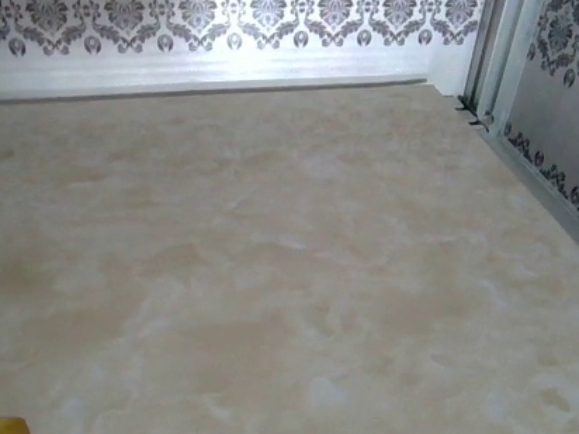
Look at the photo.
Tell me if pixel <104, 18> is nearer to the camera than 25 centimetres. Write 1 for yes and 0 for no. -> 0
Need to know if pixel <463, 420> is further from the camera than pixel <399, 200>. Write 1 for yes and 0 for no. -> 0
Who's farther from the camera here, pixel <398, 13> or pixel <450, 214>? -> Pixel <398, 13>
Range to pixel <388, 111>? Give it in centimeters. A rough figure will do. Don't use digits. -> Forty-nine centimetres
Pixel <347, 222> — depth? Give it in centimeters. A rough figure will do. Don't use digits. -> Thirty-six centimetres
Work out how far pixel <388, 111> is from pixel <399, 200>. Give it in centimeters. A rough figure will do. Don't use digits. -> Thirteen centimetres
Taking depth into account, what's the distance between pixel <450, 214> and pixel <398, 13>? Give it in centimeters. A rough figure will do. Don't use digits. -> Twenty-three centimetres
